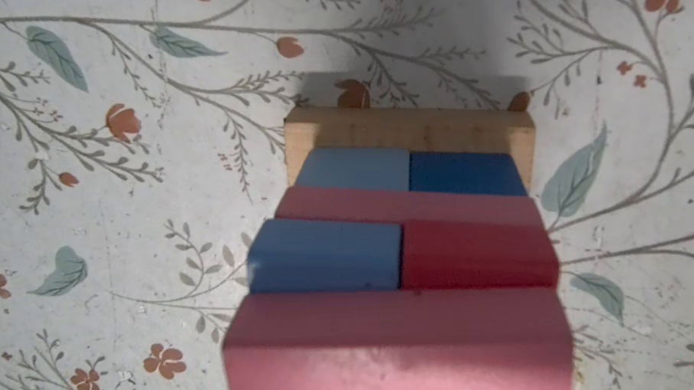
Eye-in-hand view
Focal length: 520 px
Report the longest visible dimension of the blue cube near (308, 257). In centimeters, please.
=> 2.9 cm
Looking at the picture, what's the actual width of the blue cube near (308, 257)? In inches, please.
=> 0.6 in
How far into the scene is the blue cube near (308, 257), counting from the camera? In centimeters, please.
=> 10.0 cm
